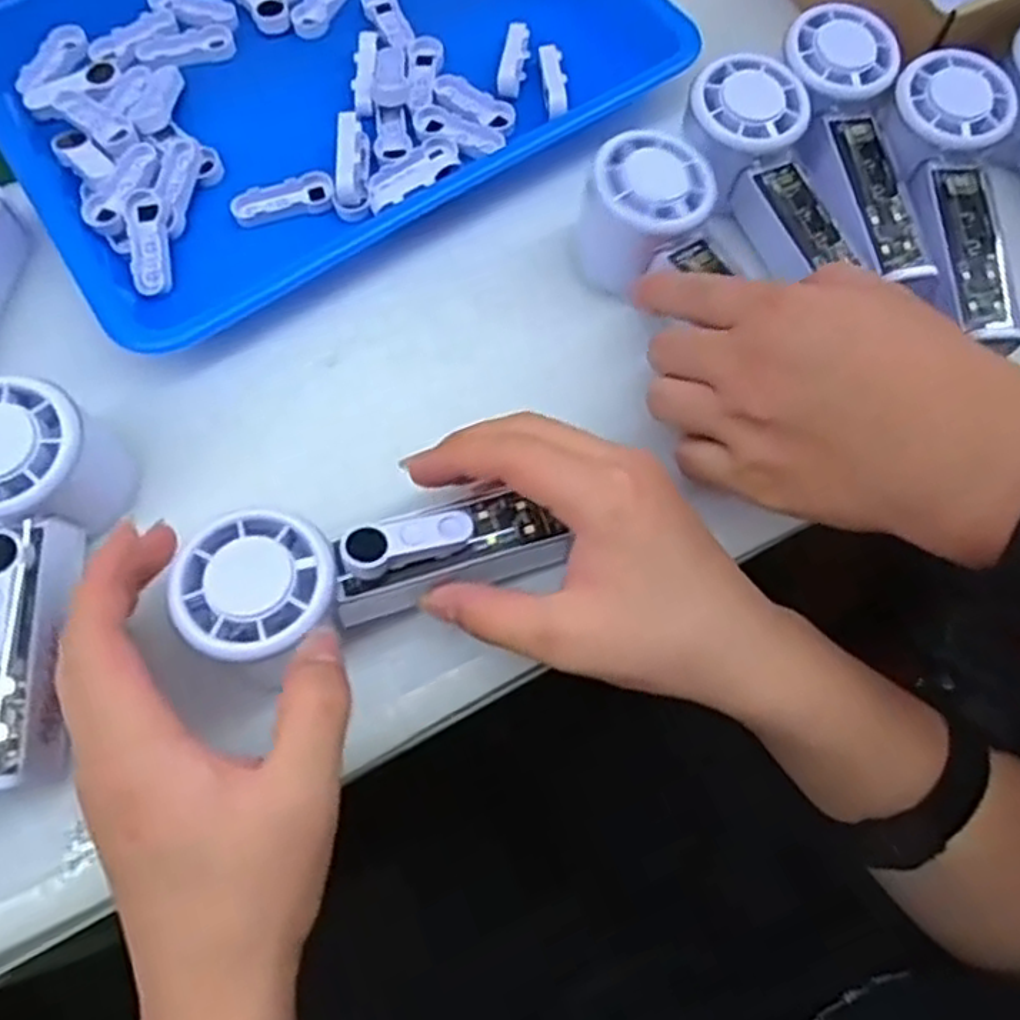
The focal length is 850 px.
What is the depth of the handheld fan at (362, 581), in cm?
33.3
